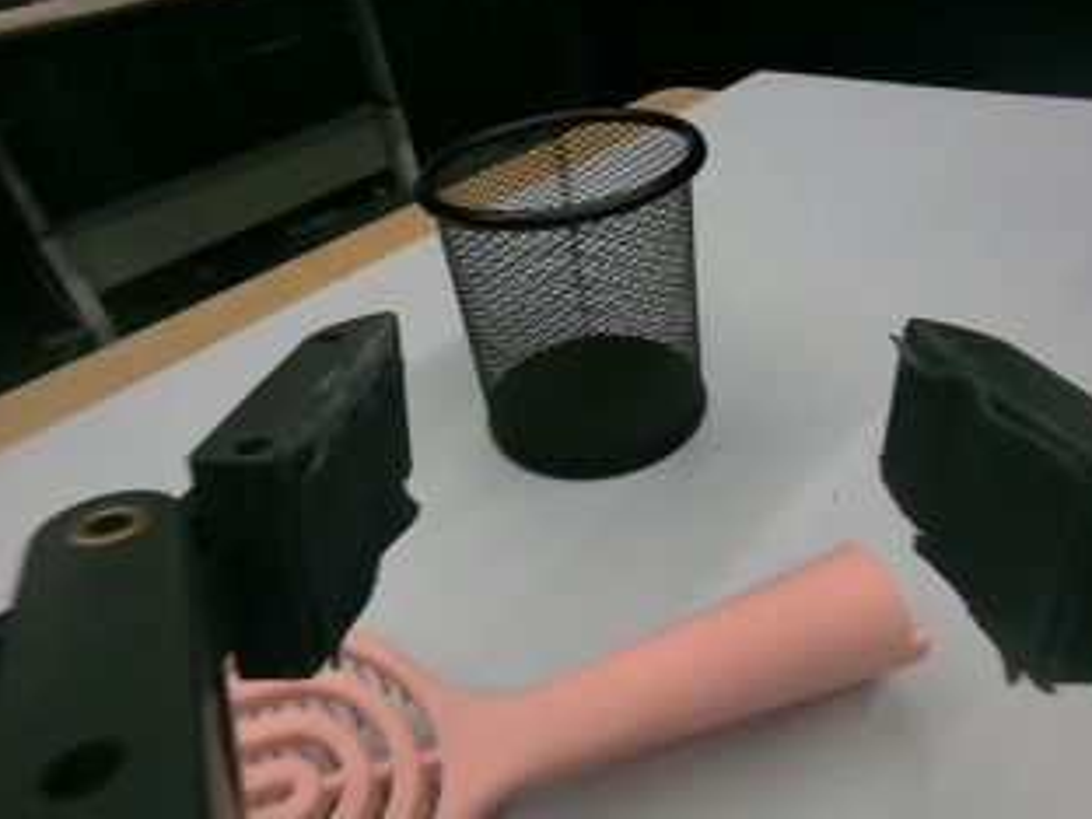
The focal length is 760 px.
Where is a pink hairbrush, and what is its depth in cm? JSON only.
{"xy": [369, 743], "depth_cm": 17.3}
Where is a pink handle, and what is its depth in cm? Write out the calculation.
Pixel: (820, 631)
Edge pixels: (477, 745), (896, 598)
Size in pixels = sqrt((896 - 477)^2 + (745 - 598)^2) = 444 px
Physical size: about 9.6 cm
Distance from the camera = focal length * physical size / size in pixels = 760 * 9.6 / 444 = 16.4 cm
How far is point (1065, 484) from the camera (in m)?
0.072
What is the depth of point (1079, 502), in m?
0.070
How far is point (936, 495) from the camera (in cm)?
9.4
